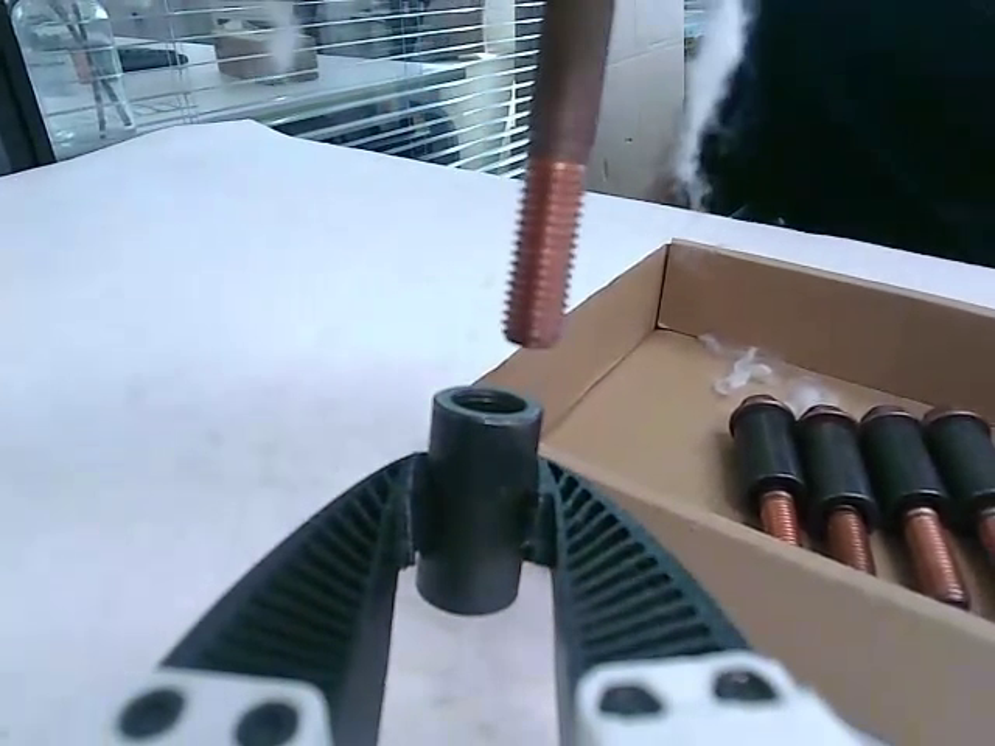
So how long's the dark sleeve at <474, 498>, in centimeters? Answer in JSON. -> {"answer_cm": 4.1}
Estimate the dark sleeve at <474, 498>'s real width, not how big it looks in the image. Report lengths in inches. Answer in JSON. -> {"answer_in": 0.9}
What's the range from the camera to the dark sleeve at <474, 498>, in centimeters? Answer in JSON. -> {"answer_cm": 11.9}
